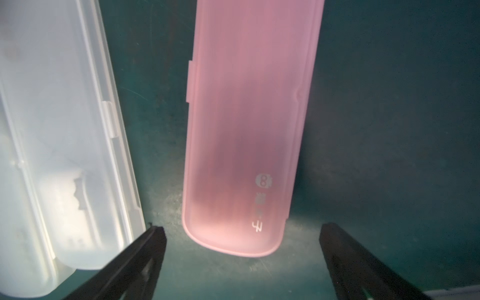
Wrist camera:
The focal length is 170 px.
measured fingertip distance to the case seen at (x=250, y=66) - 105 mm
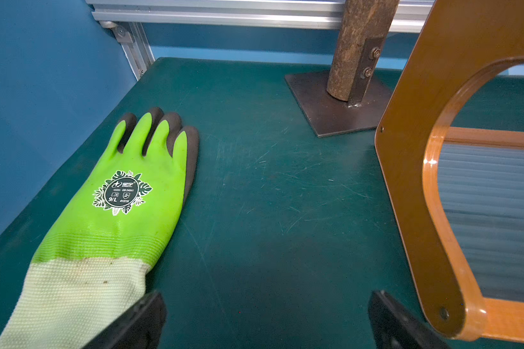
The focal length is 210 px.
measured fingertip distance to the green glove seen at (x=104, y=243) - 143 mm
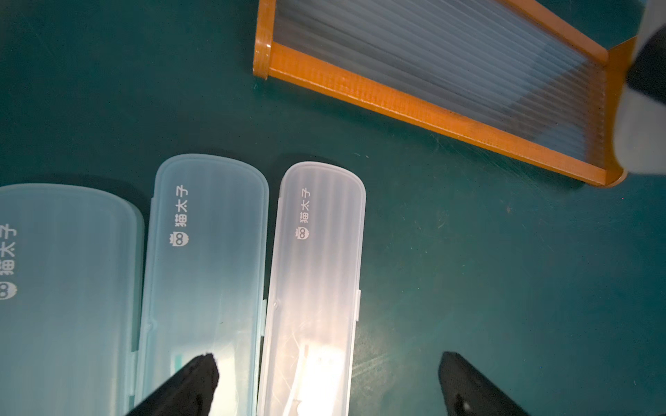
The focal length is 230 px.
measured fingertip distance to the pale blue case seen at (x=202, y=314) - 106 mm
